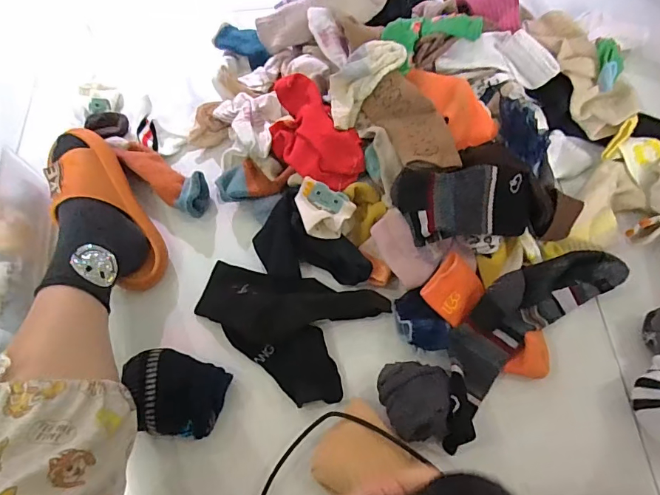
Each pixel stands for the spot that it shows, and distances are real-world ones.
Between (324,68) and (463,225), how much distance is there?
335 mm

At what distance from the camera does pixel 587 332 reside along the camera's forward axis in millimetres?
532

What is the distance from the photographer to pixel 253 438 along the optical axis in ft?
1.658

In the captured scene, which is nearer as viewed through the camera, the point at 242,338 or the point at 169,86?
the point at 242,338

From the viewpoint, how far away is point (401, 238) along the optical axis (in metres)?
0.531

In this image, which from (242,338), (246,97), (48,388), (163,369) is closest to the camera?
(48,388)

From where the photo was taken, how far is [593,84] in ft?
1.911

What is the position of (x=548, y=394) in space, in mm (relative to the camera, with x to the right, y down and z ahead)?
(255, 171, 516)

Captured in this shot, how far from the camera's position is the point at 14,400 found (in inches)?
14.15

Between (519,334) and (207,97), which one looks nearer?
(519,334)

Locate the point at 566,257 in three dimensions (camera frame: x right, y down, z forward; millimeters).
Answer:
(282, 12, 529)

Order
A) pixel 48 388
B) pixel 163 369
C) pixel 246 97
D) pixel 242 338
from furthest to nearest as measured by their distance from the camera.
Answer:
pixel 246 97 > pixel 242 338 > pixel 163 369 > pixel 48 388

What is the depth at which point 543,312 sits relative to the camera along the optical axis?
0.530m

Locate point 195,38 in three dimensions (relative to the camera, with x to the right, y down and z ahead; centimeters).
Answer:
(-23.5, -36.5, 77.3)

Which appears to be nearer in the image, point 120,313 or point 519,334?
point 519,334

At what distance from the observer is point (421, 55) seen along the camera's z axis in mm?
600

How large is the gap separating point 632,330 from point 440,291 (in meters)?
0.238

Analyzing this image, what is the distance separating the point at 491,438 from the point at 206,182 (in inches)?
19.27

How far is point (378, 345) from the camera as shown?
0.540 m

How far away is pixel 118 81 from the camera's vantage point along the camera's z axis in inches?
28.53

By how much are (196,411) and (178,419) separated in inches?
0.77

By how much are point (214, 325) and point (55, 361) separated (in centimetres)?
18.2

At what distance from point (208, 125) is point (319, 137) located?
21.0 centimetres
